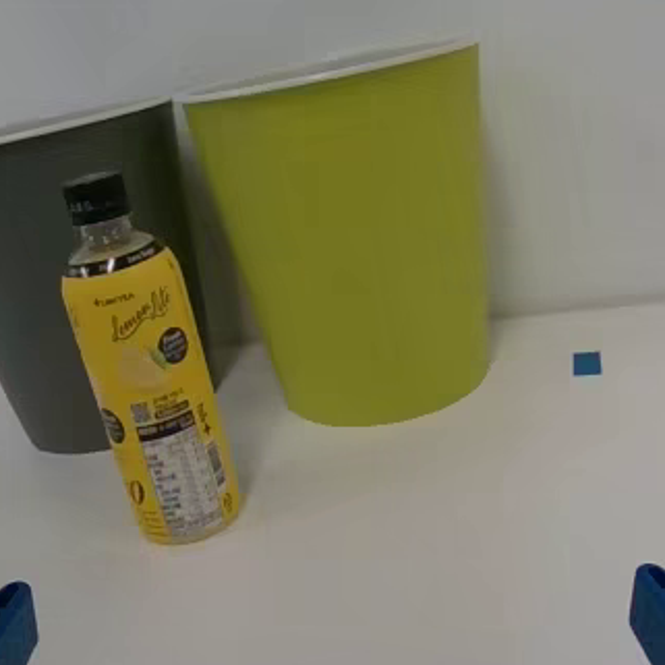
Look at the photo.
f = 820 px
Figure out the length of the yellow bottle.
20.7 centimeters
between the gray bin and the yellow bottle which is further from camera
the gray bin
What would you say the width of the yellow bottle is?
6.1 centimeters
